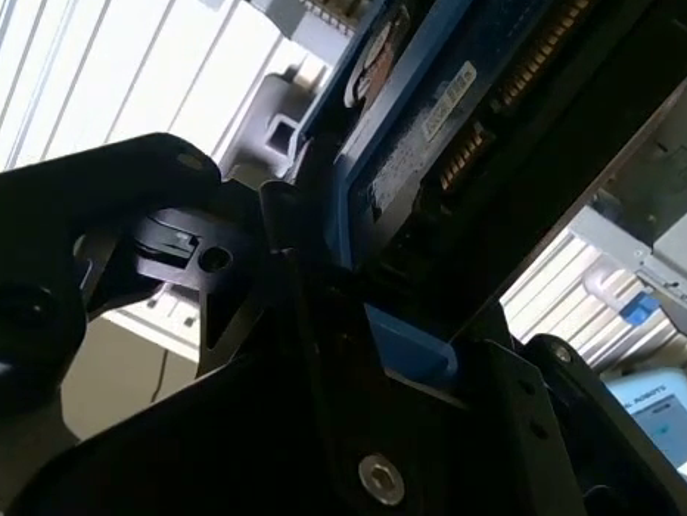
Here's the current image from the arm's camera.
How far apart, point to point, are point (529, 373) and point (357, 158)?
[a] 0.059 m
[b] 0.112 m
[a] 0.059 m
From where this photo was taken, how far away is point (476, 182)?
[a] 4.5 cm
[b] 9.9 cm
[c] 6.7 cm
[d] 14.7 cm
[b] 9.9 cm
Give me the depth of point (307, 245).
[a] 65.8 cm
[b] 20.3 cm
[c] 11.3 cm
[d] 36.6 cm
[c] 11.3 cm
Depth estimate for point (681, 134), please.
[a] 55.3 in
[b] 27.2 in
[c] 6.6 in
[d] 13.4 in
[d] 13.4 in
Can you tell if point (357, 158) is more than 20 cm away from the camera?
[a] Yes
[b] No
[b] No
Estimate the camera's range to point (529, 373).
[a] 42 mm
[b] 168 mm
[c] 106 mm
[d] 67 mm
[c] 106 mm
